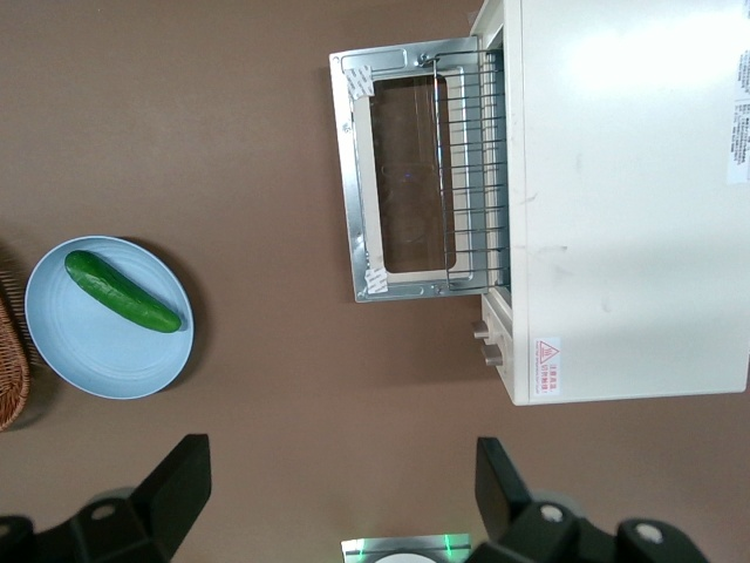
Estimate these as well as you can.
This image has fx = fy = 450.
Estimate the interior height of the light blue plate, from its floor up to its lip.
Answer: About 1.6 cm.
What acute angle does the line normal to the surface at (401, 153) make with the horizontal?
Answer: About 89°.
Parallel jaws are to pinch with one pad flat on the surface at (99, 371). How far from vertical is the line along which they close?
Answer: About 16°.
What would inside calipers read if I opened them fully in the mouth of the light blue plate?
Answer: About 20.6 cm.
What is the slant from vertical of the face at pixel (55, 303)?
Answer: About 70°.
